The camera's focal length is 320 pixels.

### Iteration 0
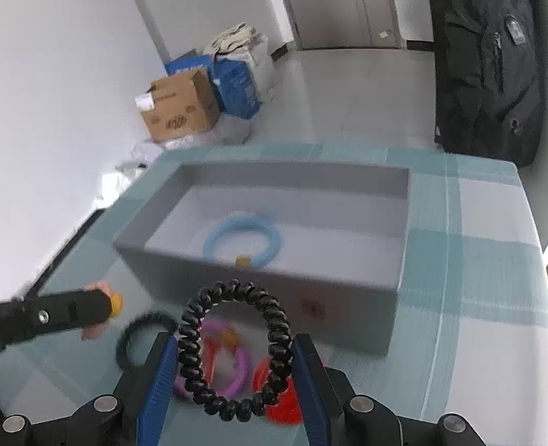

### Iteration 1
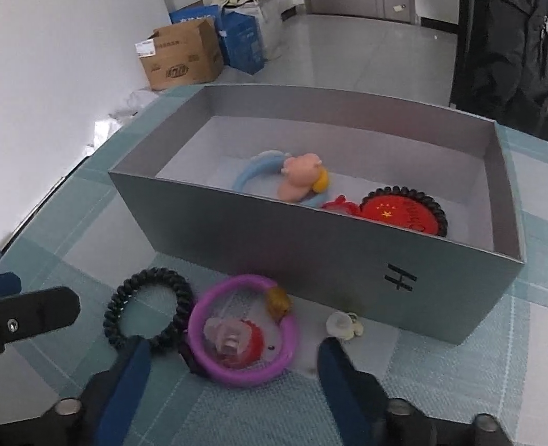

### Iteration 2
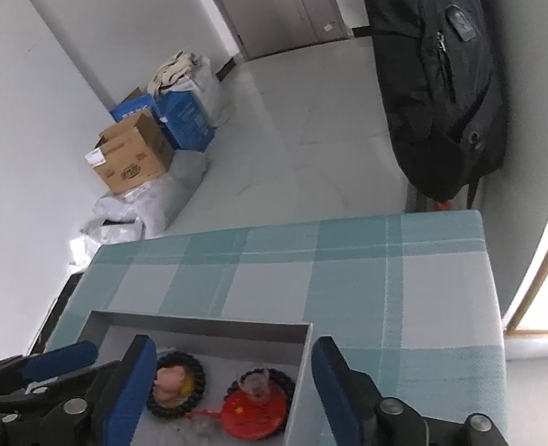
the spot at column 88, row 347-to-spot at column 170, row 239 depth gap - 6.6 inches.
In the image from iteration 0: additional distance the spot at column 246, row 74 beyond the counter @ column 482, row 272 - 48.3 inches.
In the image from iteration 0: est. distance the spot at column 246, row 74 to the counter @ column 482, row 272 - 57.3 inches.
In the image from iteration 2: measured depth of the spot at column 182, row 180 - 45.7 inches.
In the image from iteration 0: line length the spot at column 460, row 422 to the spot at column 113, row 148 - 51.2 inches.
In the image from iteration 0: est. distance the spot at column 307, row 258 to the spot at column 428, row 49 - 96.8 inches.
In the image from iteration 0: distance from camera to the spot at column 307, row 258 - 9.1 inches.
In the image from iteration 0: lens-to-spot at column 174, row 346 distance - 4.1 inches.
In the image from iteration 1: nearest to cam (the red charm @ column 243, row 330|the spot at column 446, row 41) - The red charm @ column 243, row 330.
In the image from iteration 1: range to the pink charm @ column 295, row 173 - 7.3 inches.
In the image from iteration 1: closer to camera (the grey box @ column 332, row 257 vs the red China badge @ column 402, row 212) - The grey box.
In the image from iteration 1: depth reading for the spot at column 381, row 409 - 2.6 inches.
